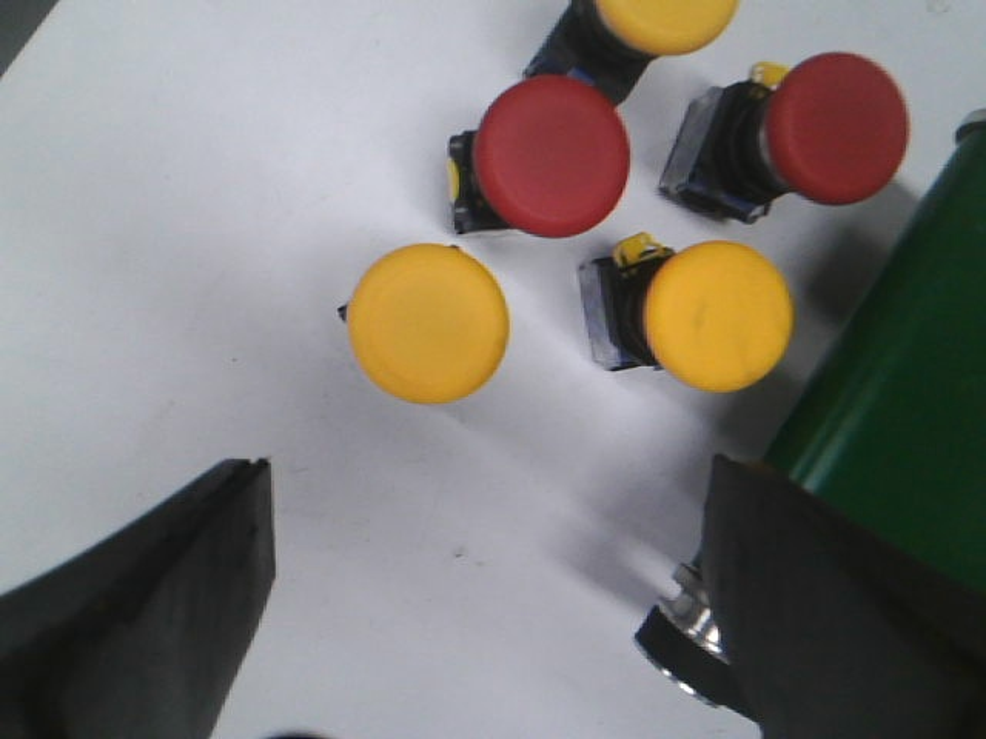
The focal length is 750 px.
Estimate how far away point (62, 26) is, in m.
0.230
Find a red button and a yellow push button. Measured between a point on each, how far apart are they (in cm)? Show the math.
Red button: at (552, 147), depth ≈ 18.0 cm
Yellow push button: at (655, 26), depth ≈ 18.4 cm
Gap across the image ≈ 3.9 cm
Depth gap = 18.4 - 18.0 = 0.4 cm
Distance = sqrt(gap across the image^2 + depth gap^2) = sqrt(3.9^2 + 0.4^2) = 3.9 cm
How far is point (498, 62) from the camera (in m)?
0.252
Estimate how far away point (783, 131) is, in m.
0.191
